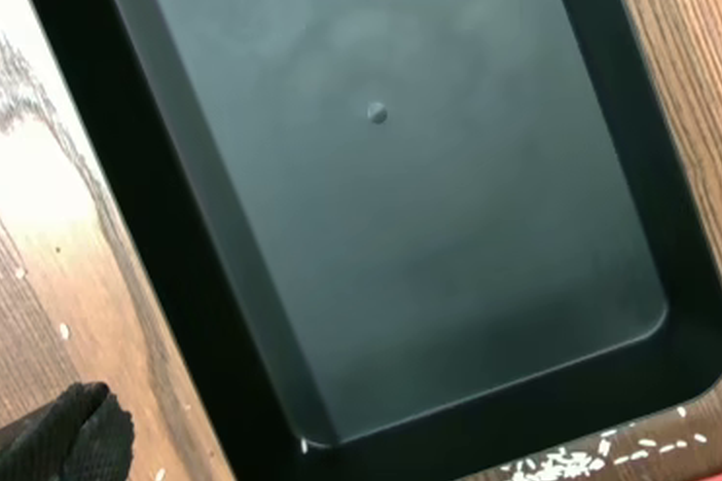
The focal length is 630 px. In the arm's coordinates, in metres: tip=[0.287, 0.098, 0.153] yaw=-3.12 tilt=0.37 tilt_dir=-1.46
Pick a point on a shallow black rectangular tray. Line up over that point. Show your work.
Shallow black rectangular tray: pixel (333, 8)
Spot straight below the gripper: (442, 242)
Error right in the picture: about -0.045 m
Error up in the picture: about 0.093 m
Picture right, in the arm's axes = (cos(yaw), sin(yaw)) = (cos(-3.12), sin(-3.12)) = (-1.000, -0.022)
Picture up, in the arm's axes = (-sin(yaw), cos(yaw)) = (0.022, -1.000)
Move = error right * picture right + error up * picture up = -0.045 * (-1.000, -0.022) + 0.093 * (0.022, -1.000) = (0.047, -0.092) m
Target = tip + move = (0.287, 0.098) + (0.047, -0.092) = (0.334, 0.006) m
Distance to move = sqrt(0.047^2 + (-0.092)^2) = 0.103 m
Lined up to begin with (within 0.02 m)? 0.103 >= 0.02, so no
